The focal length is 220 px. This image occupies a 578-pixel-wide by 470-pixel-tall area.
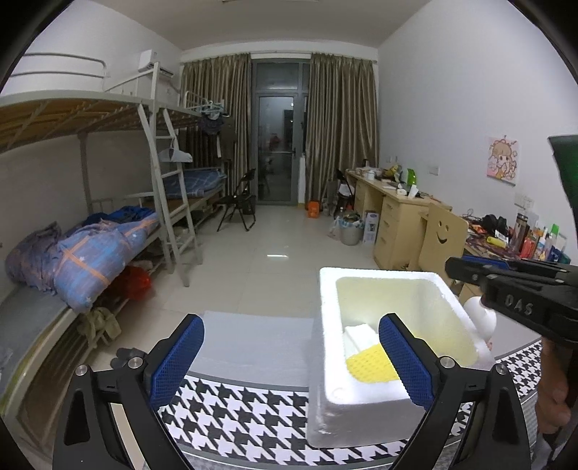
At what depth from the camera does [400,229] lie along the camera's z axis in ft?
5.322

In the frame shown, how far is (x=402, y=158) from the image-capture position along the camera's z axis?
2423mm

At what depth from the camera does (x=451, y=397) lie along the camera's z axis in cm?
4.7

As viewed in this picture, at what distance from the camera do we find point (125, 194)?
209.0cm

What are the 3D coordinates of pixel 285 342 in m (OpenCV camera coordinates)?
(-0.010, 0.156, 0.360)

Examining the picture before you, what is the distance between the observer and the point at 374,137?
3099mm

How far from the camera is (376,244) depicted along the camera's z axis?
2.097 m

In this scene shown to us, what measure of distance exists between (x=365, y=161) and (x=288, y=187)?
4.518 ft

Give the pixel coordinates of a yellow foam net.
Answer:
(370,365)

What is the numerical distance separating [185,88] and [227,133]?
4.504 ft

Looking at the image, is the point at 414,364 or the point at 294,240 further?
the point at 294,240

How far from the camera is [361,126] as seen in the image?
10.045 ft

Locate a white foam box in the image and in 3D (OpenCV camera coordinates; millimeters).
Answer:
(327, 361), at (27, 83, 152)

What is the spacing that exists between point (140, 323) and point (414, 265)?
1937 mm

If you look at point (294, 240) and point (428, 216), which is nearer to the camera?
point (428, 216)

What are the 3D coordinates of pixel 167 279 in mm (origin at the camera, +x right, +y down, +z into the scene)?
(-1077, 245, 1728)

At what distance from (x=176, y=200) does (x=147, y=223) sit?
3.799ft

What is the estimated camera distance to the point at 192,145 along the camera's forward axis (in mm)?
3169

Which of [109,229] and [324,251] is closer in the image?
[109,229]
